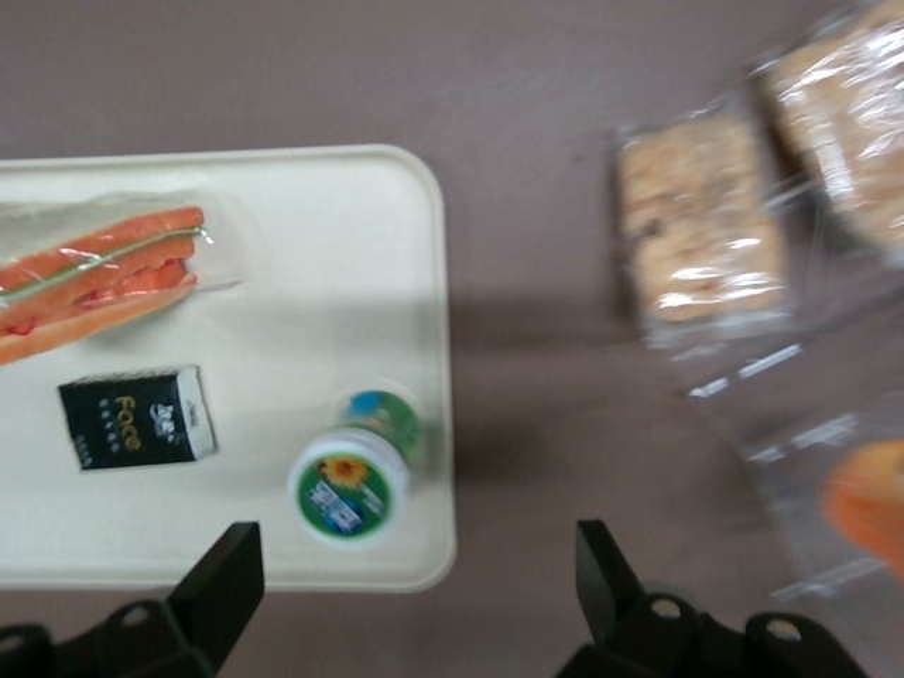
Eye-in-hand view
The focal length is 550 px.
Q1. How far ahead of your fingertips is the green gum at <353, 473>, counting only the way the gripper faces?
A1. ~90 millimetres.

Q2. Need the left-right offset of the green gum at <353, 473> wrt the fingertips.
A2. 38 millimetres to the left.

